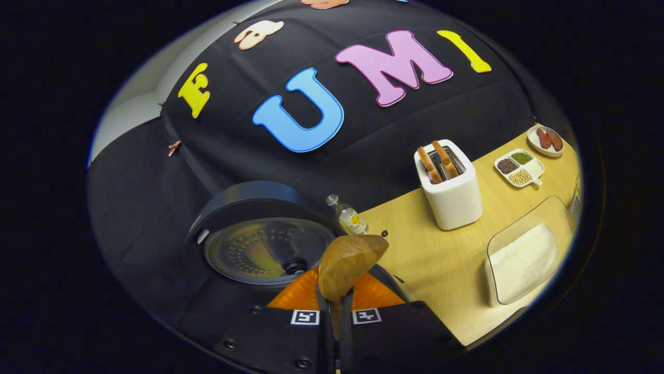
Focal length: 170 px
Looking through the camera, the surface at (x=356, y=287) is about 10.3 cm away.
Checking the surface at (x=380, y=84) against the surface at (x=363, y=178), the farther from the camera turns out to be the surface at (x=363, y=178).
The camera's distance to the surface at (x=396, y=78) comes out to 39.9 cm.
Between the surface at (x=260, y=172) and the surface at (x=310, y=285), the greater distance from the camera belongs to the surface at (x=260, y=172).
